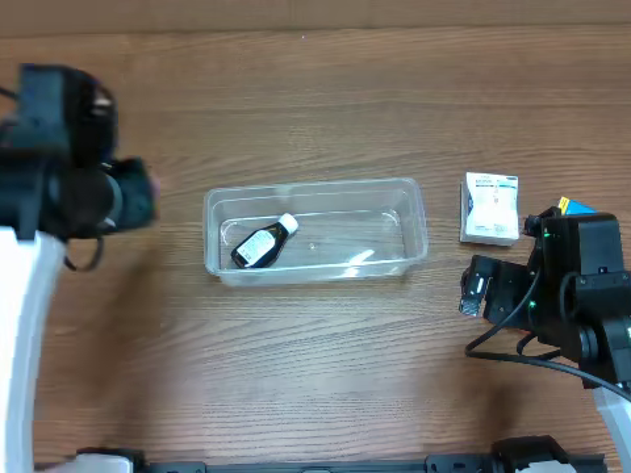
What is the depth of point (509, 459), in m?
0.680
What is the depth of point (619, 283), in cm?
51.3
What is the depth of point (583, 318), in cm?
48.5
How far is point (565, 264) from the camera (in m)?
0.533
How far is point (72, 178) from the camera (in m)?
0.455
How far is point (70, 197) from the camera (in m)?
0.450
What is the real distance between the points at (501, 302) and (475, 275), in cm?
4.0
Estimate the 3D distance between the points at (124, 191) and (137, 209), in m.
0.023
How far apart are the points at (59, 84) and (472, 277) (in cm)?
45.3
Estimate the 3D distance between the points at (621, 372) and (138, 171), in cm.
45.6
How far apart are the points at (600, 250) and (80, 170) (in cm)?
43.5
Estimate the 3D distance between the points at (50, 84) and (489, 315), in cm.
48.0
